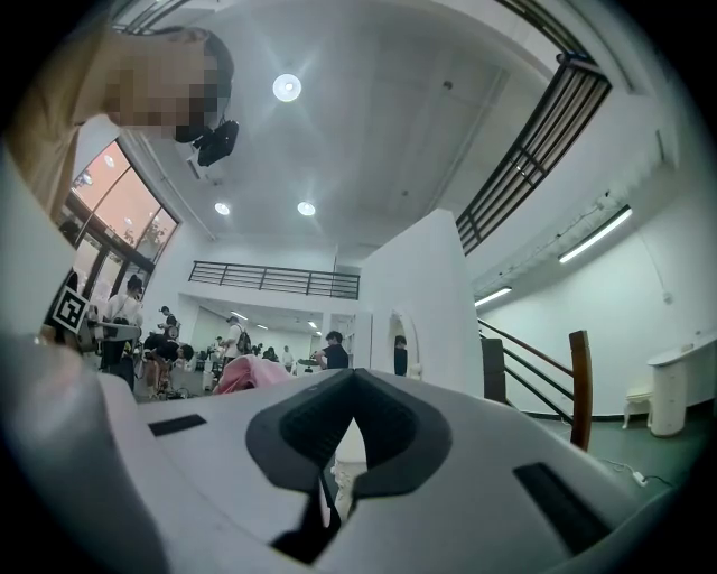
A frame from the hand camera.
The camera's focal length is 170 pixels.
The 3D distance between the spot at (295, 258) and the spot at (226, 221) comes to 3.76 m.
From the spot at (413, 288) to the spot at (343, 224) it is 5.91 m.
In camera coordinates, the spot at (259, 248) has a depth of 6.27 m.
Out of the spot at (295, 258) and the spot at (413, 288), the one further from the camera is the spot at (295, 258).
